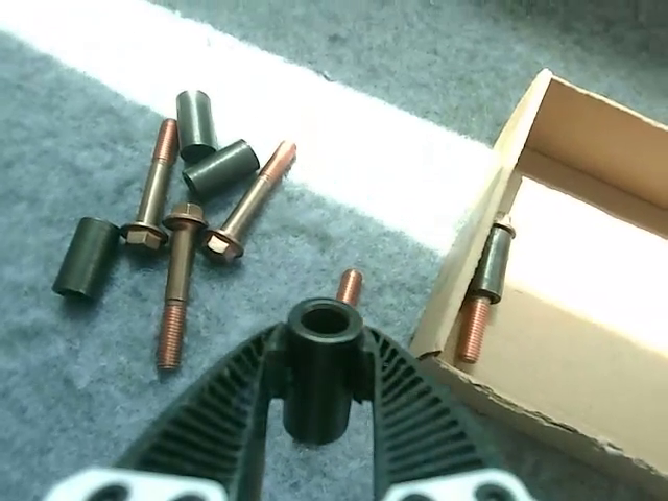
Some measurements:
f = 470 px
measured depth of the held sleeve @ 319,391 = 0.114 metres
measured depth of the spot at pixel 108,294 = 0.208 metres
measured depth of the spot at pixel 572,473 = 0.203 metres
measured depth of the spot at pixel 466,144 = 0.266 metres
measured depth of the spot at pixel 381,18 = 0.296 metres
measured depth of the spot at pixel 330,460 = 0.193 metres
